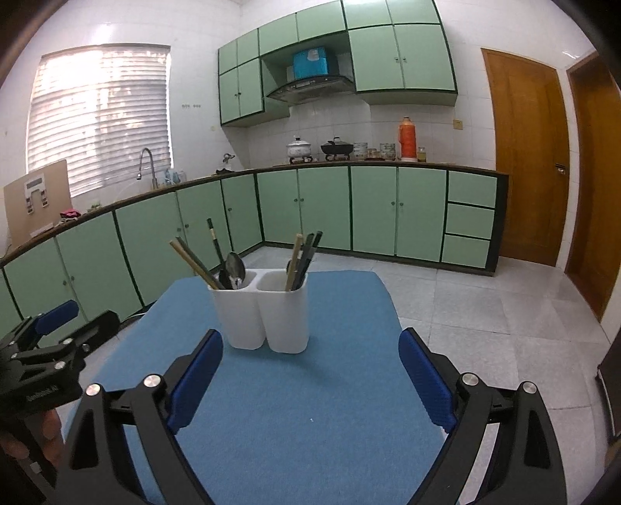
the spot at (415, 373) depth from viewpoint = 3.6 inches
closest to lens, the spot at (382, 150) or the spot at (127, 268) = The spot at (127, 268)
relative depth the spot at (497, 302) wrt the spot at (464, 336) = 7.2 inches
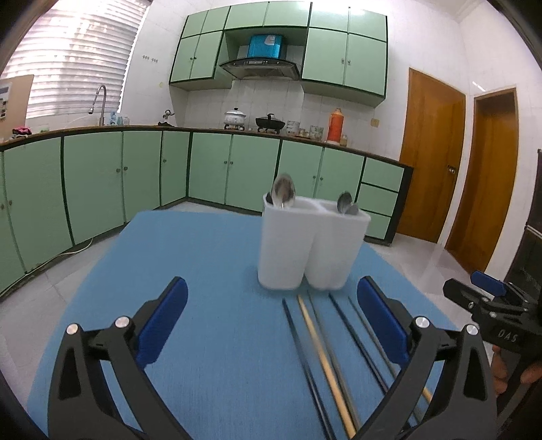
the spot at (291, 44) depth from viewpoint = 69.5 inches
closest to lens, the spot at (153, 71) or the spot at (440, 251) = The spot at (153, 71)
relative depth the spot at (173, 266) wrt the spot at (205, 337) = 4.1 inches
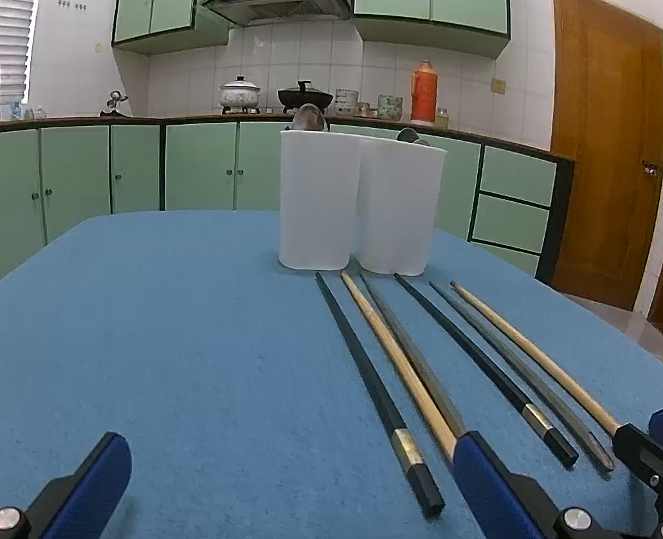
the spot at (564, 215) depth from viewpoint = 65.7 inches
closest to lens, the spot at (119, 311) or the spot at (491, 155) = The spot at (119, 311)
relative depth the spot at (163, 128) wrt the spot at (372, 254) = 64.0 inches
